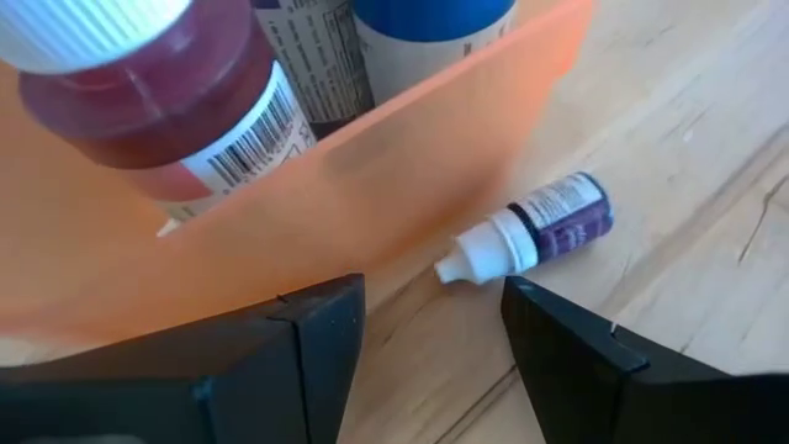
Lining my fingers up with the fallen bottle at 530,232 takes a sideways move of 0.9 inches right.
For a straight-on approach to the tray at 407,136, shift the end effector 0.4 inches left and 1.7 inches up.
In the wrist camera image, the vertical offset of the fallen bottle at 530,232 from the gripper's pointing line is 0.7 inches up.
